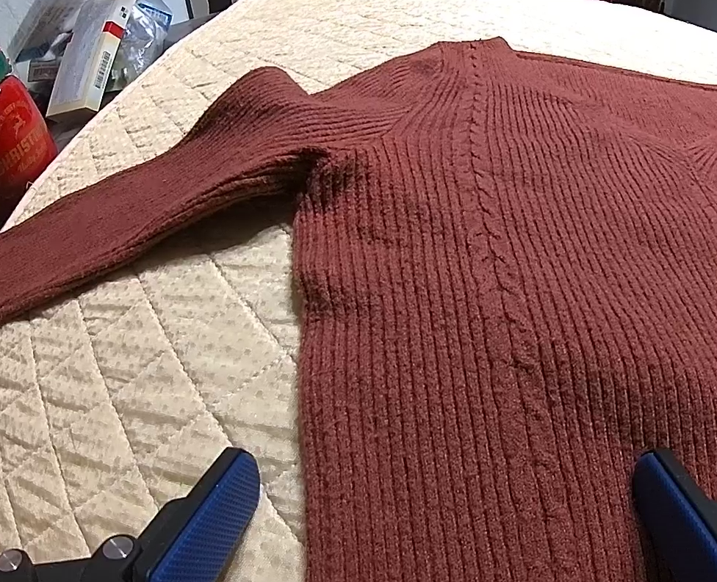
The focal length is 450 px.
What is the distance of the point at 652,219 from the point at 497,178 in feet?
0.215

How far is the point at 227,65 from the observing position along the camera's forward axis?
1.094 feet

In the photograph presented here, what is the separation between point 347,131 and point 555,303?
4.52 inches

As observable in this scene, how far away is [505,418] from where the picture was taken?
106 millimetres

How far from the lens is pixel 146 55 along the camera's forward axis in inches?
14.51

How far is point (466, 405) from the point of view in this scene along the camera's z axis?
111 millimetres

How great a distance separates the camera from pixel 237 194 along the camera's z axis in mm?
171

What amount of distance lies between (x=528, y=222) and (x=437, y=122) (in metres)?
0.078

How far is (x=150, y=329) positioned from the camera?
0.519 feet

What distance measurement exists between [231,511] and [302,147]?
131 mm

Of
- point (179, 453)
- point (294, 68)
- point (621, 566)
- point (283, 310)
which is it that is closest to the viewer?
point (621, 566)

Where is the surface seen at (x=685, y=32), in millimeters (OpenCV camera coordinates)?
(357, -315, 360)

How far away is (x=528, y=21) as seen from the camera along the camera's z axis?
348 mm

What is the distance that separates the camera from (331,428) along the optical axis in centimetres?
11.3

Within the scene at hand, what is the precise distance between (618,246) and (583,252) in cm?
1.8

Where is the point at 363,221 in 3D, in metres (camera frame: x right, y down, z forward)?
(0.001, -0.025, 0.160)

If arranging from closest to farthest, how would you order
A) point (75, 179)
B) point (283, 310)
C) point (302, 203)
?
point (283, 310) → point (302, 203) → point (75, 179)

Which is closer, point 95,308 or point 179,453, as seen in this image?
point 179,453

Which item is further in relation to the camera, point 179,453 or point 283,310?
point 283,310

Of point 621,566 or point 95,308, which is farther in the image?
point 95,308

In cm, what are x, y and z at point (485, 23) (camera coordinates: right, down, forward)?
(10.3, -24.4, 34.6)

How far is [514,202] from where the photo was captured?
0.521 feet
